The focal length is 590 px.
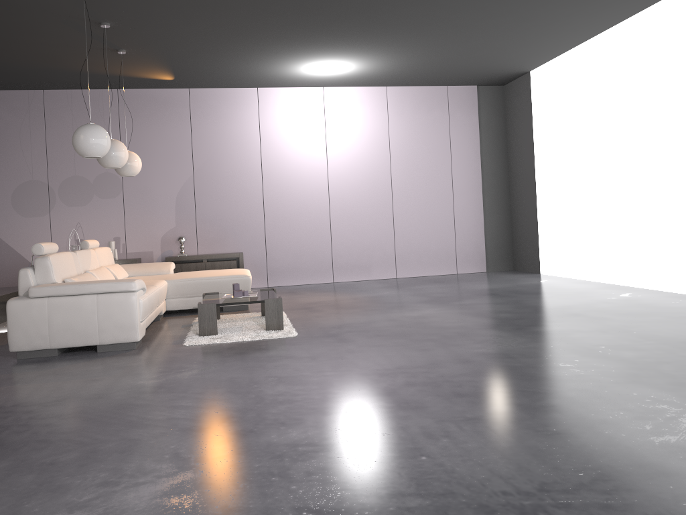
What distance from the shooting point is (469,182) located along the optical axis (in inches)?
374

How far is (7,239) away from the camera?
8.28 m

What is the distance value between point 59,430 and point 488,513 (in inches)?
78.3

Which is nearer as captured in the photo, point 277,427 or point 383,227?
point 277,427

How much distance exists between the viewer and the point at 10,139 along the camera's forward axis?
829cm

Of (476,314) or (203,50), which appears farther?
(203,50)

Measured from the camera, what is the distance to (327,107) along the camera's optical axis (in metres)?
9.09

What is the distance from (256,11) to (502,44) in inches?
127

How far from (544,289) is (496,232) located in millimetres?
2727

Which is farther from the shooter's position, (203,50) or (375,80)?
(375,80)

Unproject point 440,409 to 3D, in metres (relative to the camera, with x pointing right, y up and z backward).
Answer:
(0.45, -0.83, -2.74)

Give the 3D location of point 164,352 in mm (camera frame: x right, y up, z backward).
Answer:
(-1323, -920, -4398)

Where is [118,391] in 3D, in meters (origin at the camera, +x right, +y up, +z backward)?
(-1.27, -0.92, -3.34)

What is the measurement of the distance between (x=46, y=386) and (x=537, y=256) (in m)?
7.09

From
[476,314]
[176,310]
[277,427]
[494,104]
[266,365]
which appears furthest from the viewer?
[494,104]

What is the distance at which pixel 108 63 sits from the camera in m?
7.26

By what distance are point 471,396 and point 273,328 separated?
8.00 feet

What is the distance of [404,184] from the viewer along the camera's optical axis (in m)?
9.31

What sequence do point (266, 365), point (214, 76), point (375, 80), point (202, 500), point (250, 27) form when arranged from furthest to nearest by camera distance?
1. point (375, 80)
2. point (214, 76)
3. point (250, 27)
4. point (266, 365)
5. point (202, 500)

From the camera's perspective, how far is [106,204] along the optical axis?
851 cm

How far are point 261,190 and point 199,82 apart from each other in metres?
1.77

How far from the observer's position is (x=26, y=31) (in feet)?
19.8

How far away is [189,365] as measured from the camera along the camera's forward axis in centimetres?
393
